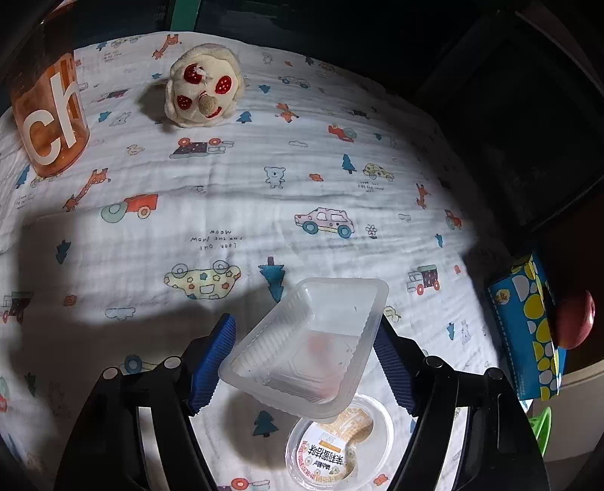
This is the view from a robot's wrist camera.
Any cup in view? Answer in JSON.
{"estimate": true}

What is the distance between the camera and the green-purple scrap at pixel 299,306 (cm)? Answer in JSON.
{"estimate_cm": null}

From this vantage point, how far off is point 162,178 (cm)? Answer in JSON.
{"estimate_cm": 15.8}

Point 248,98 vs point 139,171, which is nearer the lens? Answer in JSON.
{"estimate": "point 139,171"}

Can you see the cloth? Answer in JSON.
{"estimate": true}

